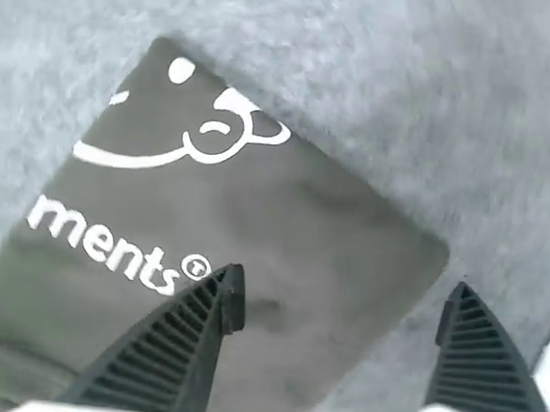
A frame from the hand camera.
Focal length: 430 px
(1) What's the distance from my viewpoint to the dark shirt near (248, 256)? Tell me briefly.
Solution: 20.5 centimeters from the camera.
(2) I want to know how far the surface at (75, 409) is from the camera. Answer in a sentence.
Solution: The depth is 7.4 centimeters.
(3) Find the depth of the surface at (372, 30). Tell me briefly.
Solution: 19.7 centimeters.
